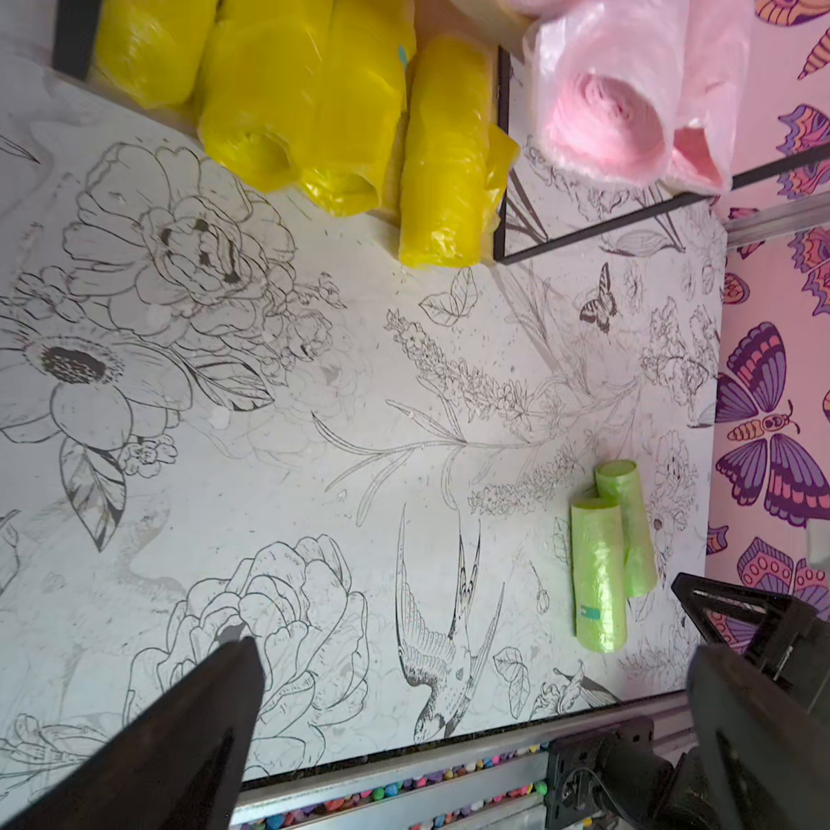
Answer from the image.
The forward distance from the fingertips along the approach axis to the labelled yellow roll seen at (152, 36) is 17.7 cm.
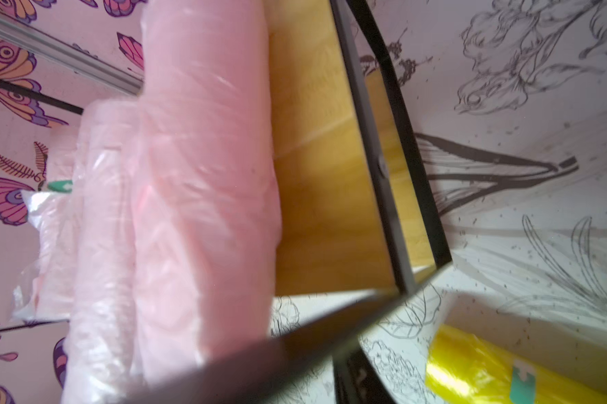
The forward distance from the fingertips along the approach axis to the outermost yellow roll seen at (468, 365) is 2.8 cm.
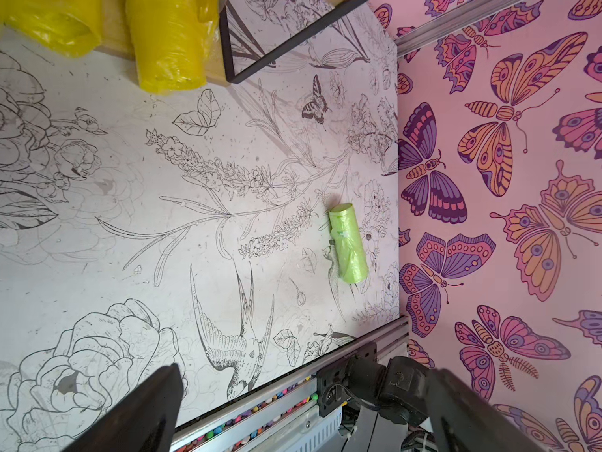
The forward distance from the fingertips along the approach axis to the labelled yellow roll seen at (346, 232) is 34.9 cm.
